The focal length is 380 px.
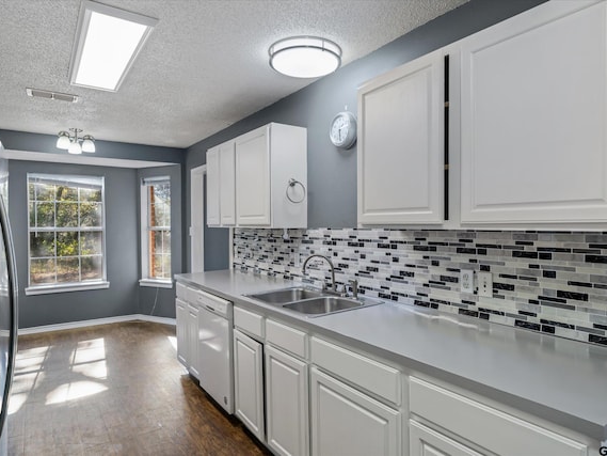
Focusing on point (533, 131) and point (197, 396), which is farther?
point (197, 396)

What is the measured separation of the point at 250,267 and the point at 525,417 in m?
3.03

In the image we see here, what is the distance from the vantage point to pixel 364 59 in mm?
2474

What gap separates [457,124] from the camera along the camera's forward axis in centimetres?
155

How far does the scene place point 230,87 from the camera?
3.01 metres

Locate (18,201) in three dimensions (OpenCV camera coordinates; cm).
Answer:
(-367, -34, 497)

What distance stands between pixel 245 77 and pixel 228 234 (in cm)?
196

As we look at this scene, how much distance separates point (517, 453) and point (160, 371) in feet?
11.0

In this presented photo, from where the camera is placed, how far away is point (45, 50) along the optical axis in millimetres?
2342

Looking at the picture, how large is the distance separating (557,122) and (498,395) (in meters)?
0.88

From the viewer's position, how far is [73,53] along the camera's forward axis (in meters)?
2.37

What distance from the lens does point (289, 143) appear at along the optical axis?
9.50 ft

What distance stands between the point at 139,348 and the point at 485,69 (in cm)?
434

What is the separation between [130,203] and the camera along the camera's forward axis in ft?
18.6

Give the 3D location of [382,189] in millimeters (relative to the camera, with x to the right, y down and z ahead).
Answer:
(394, -192, 1905)

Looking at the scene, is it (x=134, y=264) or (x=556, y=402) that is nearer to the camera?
(x=556, y=402)

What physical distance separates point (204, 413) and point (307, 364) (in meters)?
1.38

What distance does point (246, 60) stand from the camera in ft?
8.29

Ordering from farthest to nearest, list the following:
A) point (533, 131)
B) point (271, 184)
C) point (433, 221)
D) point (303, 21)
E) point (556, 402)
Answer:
point (271, 184) → point (303, 21) → point (433, 221) → point (533, 131) → point (556, 402)

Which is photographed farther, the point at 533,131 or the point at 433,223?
the point at 433,223

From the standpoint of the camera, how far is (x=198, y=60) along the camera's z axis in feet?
8.25

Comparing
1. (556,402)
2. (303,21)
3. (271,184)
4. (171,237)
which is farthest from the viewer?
(171,237)

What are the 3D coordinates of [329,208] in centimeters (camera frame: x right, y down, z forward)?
(19, -14, 278)
